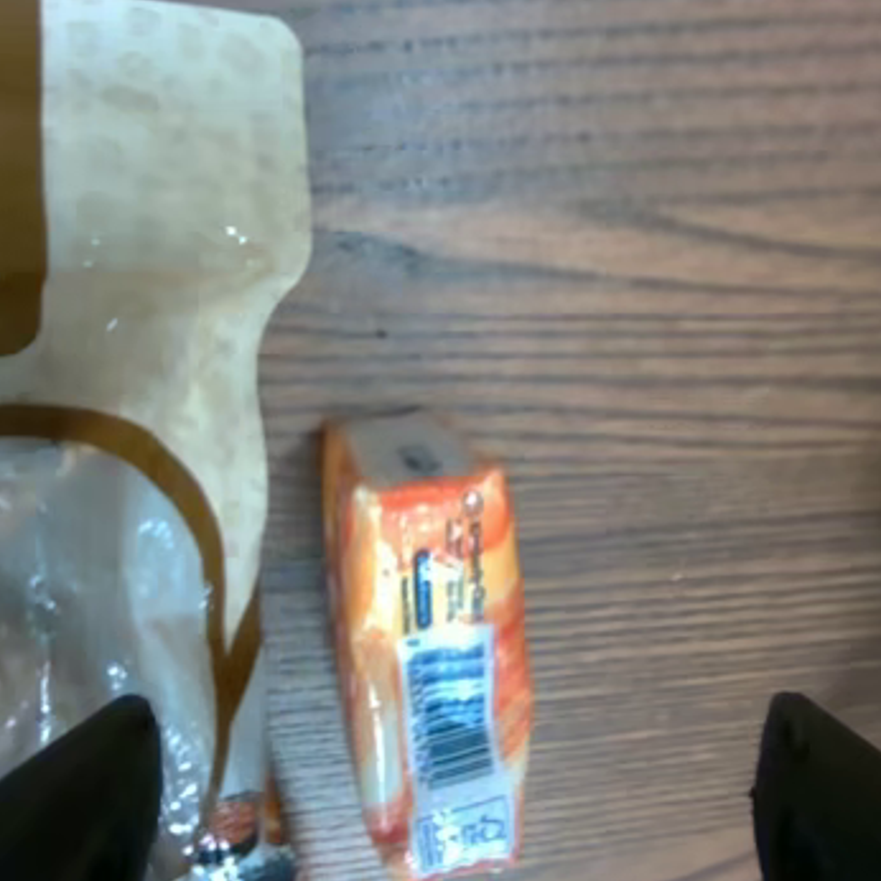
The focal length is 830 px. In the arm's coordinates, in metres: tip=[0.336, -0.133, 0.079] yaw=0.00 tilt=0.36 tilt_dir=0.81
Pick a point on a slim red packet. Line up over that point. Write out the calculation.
Slim red packet: pixel (418, 497)
Spot straight below the gripper: (384, 623)
Gap right in the image ~ 0.005 m
Gap up in the image ~ 0.020 m
Image right, in the arm's axes = (cos(yaw), sin(yaw)) = (cos(0.00), sin(0.00)) = (1.000, 0.000)
Image up, in the arm's axes = (-sin(yaw), cos(yaw)) = (0.000, 1.000)
Move = gap right * image right + gap up * image up = 0.005 * (1.000, 0.000) + 0.020 * (0.000, 1.000) = (0.005, 0.020) m
Goal = tip + move = (0.336, -0.133) + (0.005, 0.020) = (0.341, -0.113) m
Length of the move = sqrt(0.005**2 + 0.020**2) = 0.021 m
Already lined up (within 0.02 m)? 0.021 >= 0.02, so no
